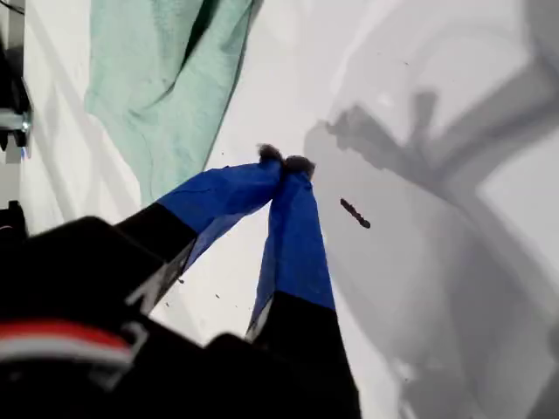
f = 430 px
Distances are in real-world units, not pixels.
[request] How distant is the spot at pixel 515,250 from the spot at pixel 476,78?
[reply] roughly 6.1 centimeters
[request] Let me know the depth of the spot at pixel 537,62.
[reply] Maybe 13.5 centimeters.
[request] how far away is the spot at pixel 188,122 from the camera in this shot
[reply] About 27.9 centimeters.
